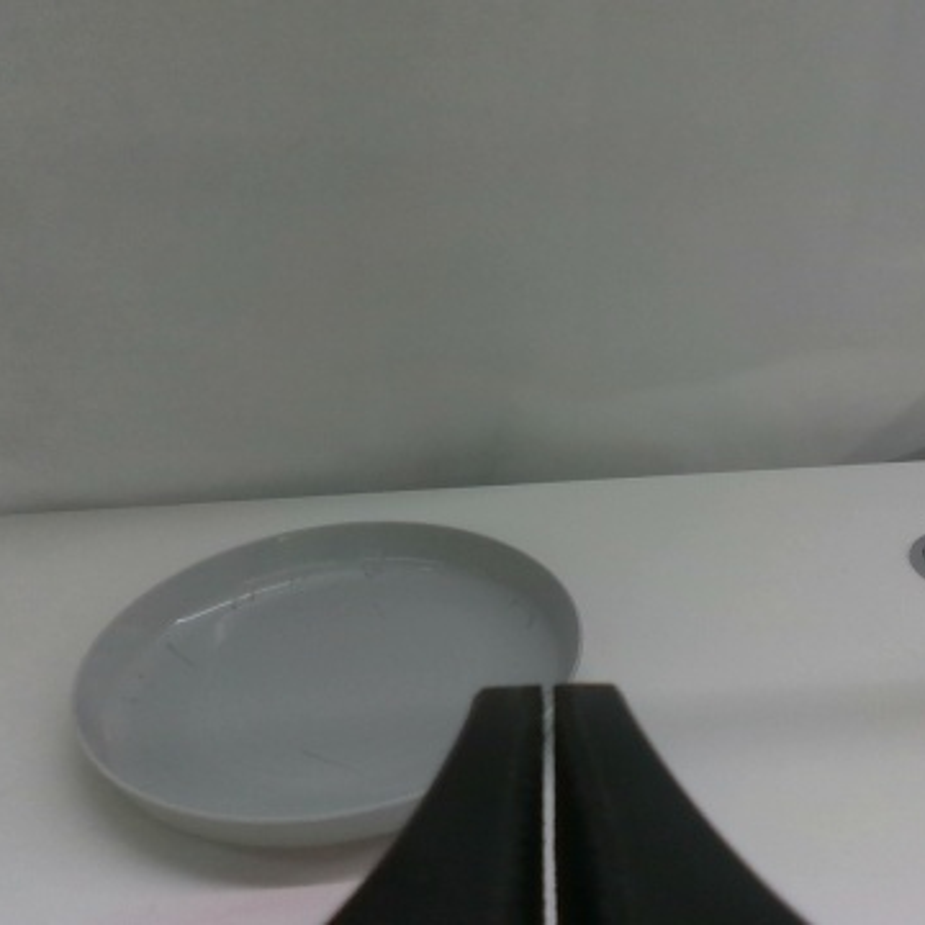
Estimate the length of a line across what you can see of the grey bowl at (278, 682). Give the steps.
Physical size ≈ 18.2 cm
Edges: (77, 726), (579, 642)
Size in pixels = sqrt((579 - 77)^2 + (726 - 642)^2) = 509 px
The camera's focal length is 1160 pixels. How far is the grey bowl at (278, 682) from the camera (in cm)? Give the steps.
Depth = focal length * physical size / size in pixels = 1160 * 18.2 / 509 = 41.5 cm
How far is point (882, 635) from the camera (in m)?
0.461
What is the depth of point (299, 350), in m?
0.577
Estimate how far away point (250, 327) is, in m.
0.569
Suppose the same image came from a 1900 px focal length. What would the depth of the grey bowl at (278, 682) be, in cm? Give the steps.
Depth = focal length * physical size / size in pixels = 1900 * 18.2 / 509 = 67.9 cm
